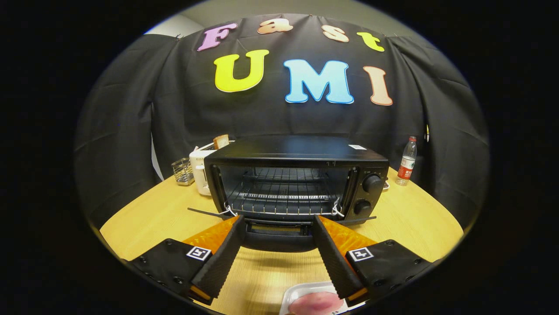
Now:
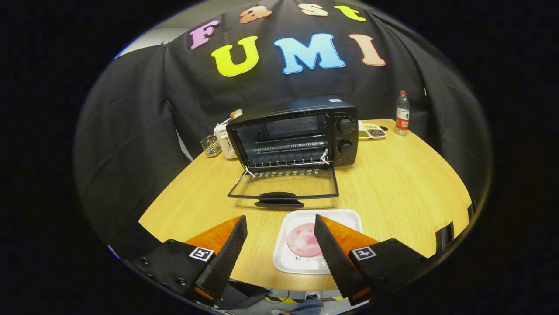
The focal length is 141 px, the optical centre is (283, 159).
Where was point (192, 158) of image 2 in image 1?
[162, 178]
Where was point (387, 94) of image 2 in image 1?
[388, 138]
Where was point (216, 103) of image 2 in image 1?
[201, 119]
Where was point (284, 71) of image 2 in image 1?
[287, 98]
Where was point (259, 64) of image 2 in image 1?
[261, 85]
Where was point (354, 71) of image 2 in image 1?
[360, 110]
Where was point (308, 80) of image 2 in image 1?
[310, 114]
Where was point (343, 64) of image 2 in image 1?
[351, 100]
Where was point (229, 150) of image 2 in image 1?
[204, 186]
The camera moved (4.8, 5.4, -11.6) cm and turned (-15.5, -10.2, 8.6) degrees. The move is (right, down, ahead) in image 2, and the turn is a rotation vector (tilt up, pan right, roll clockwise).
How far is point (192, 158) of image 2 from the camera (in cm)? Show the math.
Match in image 1: (162, 178)
Lens distortion: too large to triangulate
Estimated depth: about 95.4 cm
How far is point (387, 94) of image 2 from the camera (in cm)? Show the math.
Match in image 1: (388, 138)
Lens distortion: too large to triangulate
Estimated depth: about 56.4 cm
